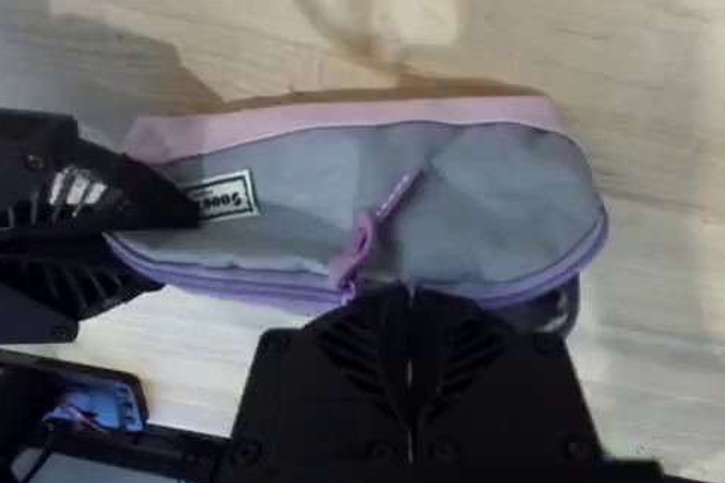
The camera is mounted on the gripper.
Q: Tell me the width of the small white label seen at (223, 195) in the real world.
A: roughly 2.5 centimetres
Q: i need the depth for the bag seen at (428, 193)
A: roughly 22.3 centimetres
